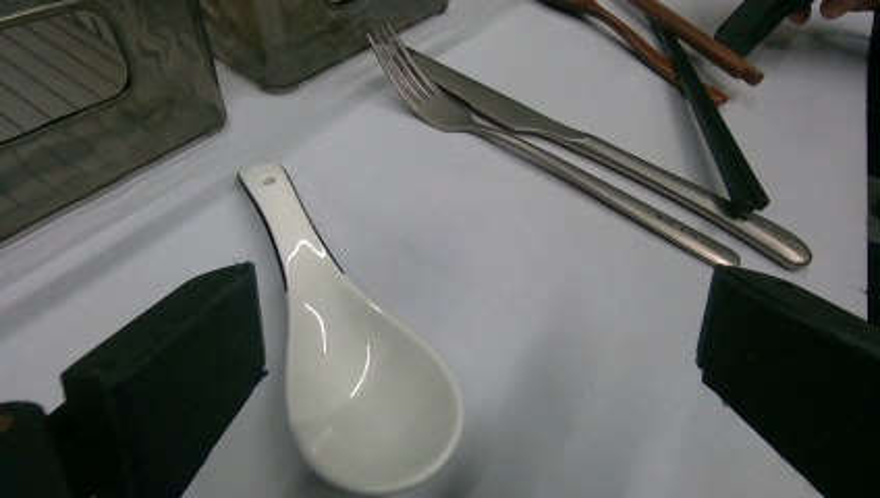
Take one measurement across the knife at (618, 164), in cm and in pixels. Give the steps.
Actual span ≈ 20.0 cm
Edge pixels: (419, 65), (809, 260)
Span in the image = √((809 - 419)² + (260 - 65)²) = 436 px
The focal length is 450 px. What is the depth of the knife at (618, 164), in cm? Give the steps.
Distance from the camera = focal length × actual span / span in the image = 450 × 20.0 / 436 = 20.6 cm
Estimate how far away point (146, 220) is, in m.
0.161
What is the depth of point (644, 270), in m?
0.178
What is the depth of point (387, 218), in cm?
17.7
